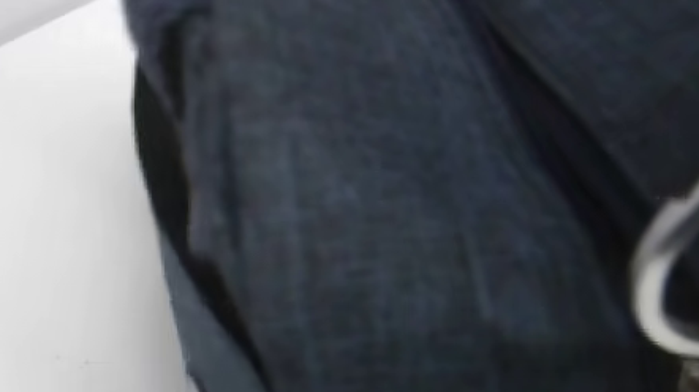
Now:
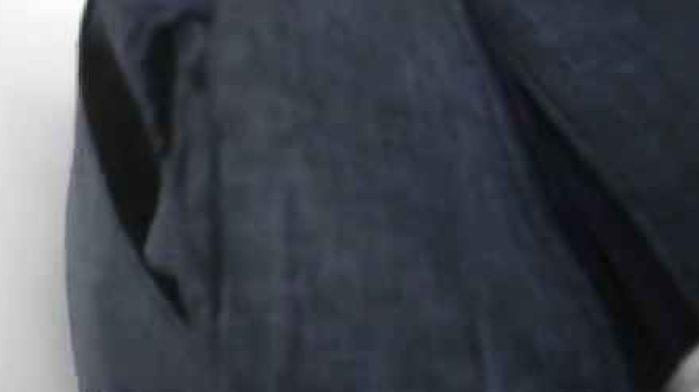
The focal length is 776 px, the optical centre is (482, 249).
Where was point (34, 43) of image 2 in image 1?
[106, 75]
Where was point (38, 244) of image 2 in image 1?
[138, 256]
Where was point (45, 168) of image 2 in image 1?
[133, 187]
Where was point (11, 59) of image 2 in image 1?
[89, 92]
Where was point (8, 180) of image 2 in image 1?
[104, 203]
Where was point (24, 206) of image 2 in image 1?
[121, 224]
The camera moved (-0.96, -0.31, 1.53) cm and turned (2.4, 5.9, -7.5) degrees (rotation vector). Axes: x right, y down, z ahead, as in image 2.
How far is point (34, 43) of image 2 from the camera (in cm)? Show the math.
Match in image 1: (106, 75)
Lens distortion: small
Corrected for the turn = (106, 75) rotated by (-2.4, -5.9, 7.5) degrees = (32, 45)
Disparity in x = 32 - 34 = -2 px, too small to triangulate
Estimated depth ≈ 39.4 cm
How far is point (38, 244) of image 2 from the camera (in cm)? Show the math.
Match in image 1: (138, 256)
Lens distortion: small
Corrected for the turn = (138, 256) rotated by (-2.4, -5.9, 7.5) degrees = (38, 237)
Disparity in y = 237 - 244 = -7 px, too small to triangulate
Estimated depth ≈ 30.9 cm
